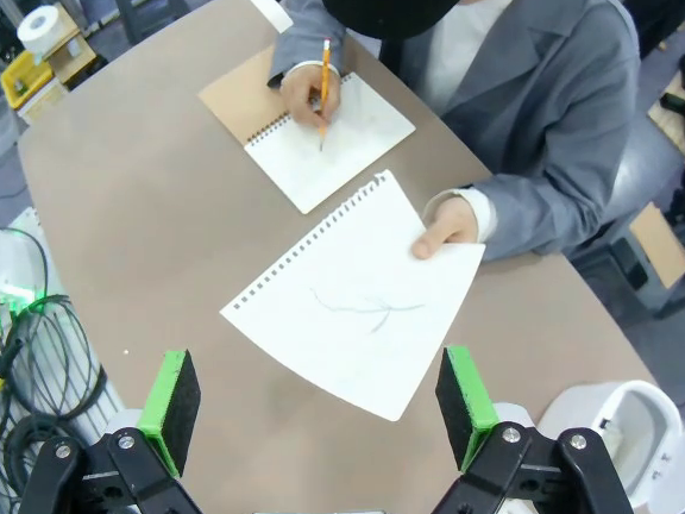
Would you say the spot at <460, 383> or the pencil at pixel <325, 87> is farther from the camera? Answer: the pencil at pixel <325, 87>
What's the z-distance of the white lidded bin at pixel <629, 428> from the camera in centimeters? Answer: 43.5 cm
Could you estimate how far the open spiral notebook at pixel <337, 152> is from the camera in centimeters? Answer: 59.1 cm
